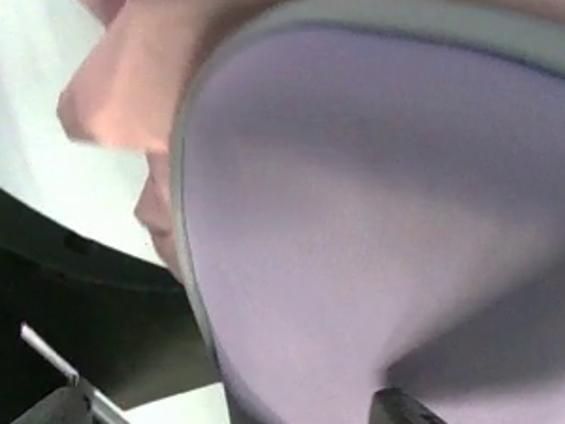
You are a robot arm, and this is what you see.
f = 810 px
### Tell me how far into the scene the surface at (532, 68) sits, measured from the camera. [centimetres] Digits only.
10.1

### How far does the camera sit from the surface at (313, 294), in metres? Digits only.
0.134

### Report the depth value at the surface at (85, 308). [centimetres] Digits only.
21.4

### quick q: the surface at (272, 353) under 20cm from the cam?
Yes

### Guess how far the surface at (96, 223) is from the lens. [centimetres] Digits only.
38.2

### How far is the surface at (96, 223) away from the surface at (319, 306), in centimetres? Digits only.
26.5

